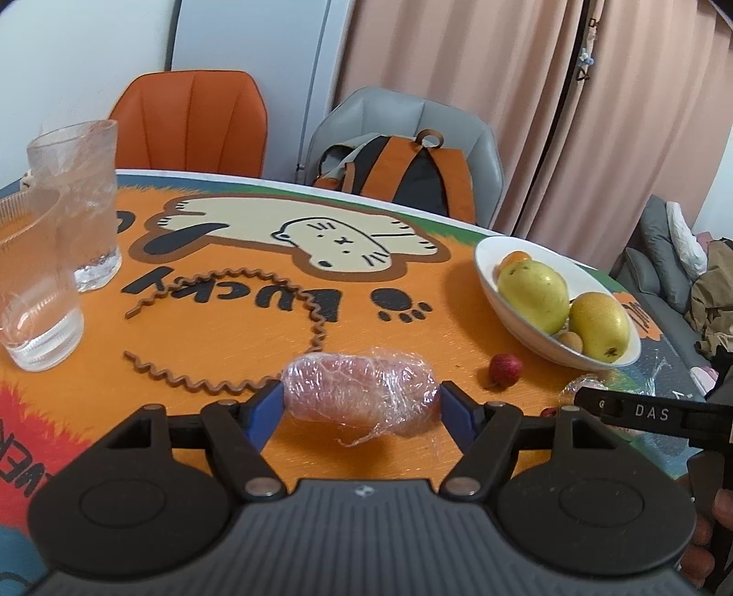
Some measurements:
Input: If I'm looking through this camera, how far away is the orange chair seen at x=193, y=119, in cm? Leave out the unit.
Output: 78.4
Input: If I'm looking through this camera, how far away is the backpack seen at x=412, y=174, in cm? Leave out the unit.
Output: 69.6
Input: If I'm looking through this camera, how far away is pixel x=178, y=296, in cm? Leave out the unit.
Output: 23.7
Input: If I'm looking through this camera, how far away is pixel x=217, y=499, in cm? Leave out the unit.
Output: 5.2
